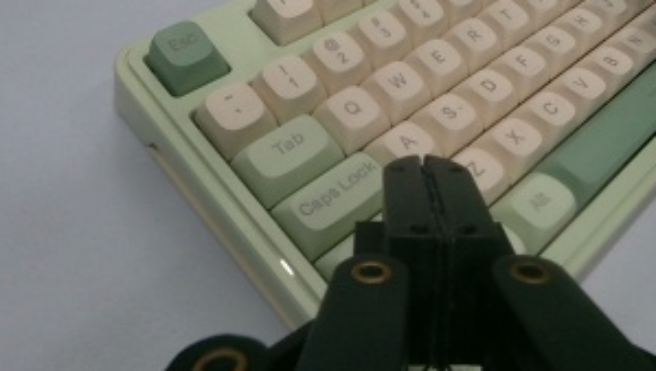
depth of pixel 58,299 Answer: It's about 14.2 cm away.
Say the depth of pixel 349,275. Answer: That's 7.0 cm.
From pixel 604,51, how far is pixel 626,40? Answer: They're about 1.4 cm apart.
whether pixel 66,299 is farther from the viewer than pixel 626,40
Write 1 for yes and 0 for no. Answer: 0
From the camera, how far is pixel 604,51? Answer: I'd say 16.4 cm.
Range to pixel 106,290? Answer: Looks like 14.4 cm.
